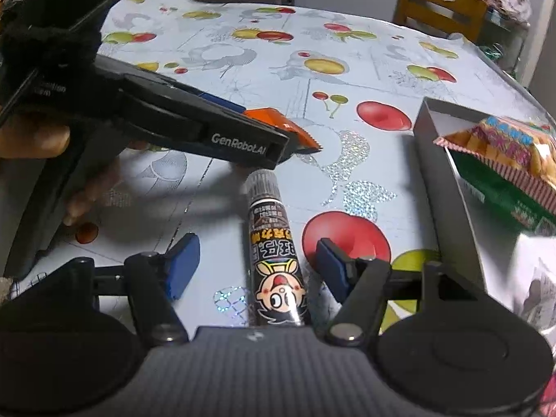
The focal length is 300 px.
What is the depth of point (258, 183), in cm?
18.7
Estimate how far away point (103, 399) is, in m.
0.035
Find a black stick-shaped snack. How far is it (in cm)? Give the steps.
Location: (275, 257)
Opposite edges: (249, 249), (295, 246)
Apparent size = √((295 − 249)² + (249 − 246)²) = 46 px
Actual size ≈ 2.1 cm
Depth = focal length × actual size / apparent size = 300 × 2.1 / 46 = 13.7 cm
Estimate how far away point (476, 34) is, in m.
0.909
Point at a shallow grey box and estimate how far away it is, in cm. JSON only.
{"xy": [449, 192], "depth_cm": 16.4}
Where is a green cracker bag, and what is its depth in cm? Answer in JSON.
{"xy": [515, 175], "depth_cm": 13.8}
